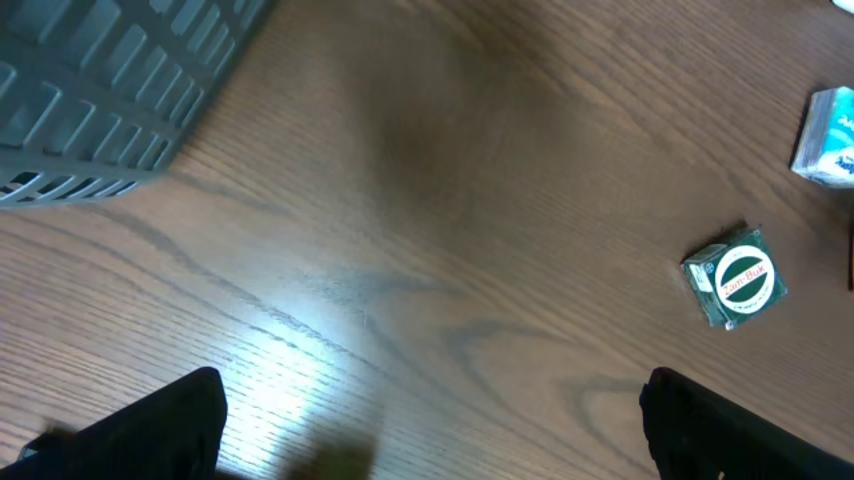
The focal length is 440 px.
### To grasp the green packet at x=730, y=271, what opening width is needed?
[A] 10 mm
[B] 18 mm
[C] 66 mm
[D] 35 mm
C

